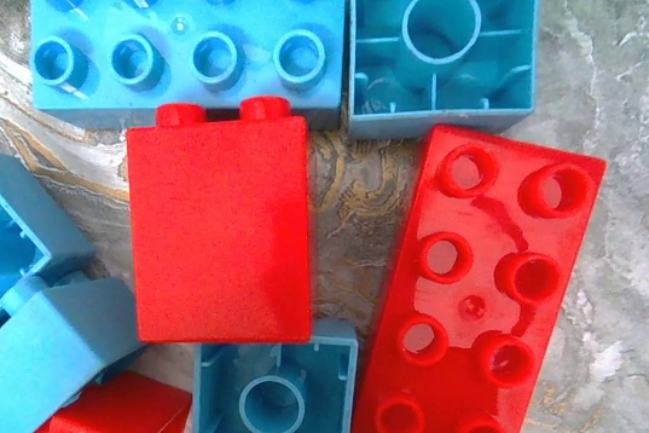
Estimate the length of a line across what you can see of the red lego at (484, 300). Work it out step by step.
True size ≈ 3.2 cm
Endpoints: (389, 273), (555, 321)
Apparent size = sqrt((555 - 389)^2 + (321 - 273)^2) = 173 px
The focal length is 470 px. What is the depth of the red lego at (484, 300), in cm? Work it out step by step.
Depth = focal length * true size / apparent size = 470 * 3.2 / 173 = 8.7 cm
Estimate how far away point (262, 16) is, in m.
0.088
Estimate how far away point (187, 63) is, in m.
0.091
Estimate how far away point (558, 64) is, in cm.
10.0
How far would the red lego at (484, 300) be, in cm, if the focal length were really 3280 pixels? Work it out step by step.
Depth = focal length * true size / apparent size = 3280 * 3.2 / 173 = 60.7 cm
